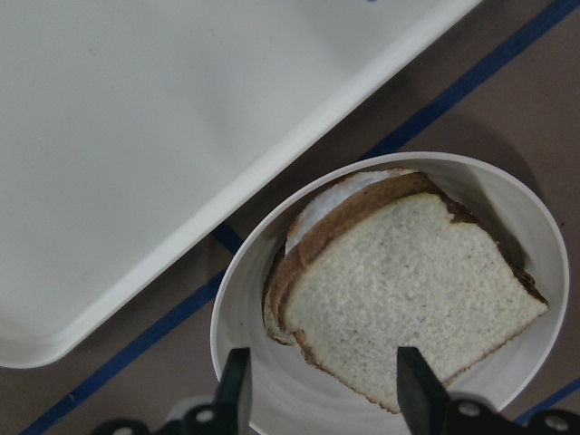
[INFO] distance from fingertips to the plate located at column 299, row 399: 0.113 m
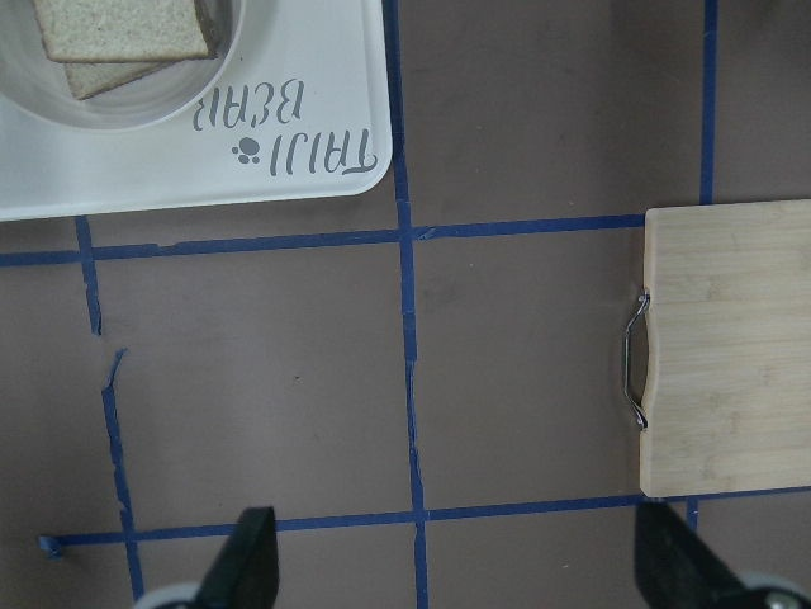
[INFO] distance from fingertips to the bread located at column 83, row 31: 0.404 m
